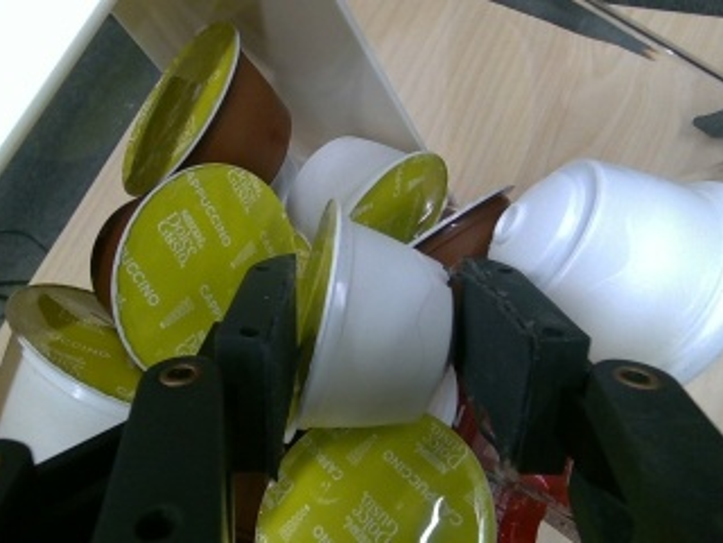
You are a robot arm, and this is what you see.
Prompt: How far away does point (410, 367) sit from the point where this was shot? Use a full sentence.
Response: The z-distance from the camera to point (410, 367) is 3.8 inches.

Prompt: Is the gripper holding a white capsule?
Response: Yes, a white capsule is between the gripper's jaws.

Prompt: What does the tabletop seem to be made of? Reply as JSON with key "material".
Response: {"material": "wood"}

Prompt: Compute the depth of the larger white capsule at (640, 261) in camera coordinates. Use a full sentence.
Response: As far as I can tell, the larger white capsule at (640, 261) is 3.5 inches from the camera.

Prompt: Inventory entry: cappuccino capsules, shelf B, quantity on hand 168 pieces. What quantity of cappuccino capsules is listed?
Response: The listed quantity is 168 pieces.

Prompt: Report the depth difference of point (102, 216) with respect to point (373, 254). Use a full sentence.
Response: The depth gap between point (373, 254) and the farther point (102, 216) is 12.0 inches.

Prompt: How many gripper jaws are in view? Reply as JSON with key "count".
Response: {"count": 2}

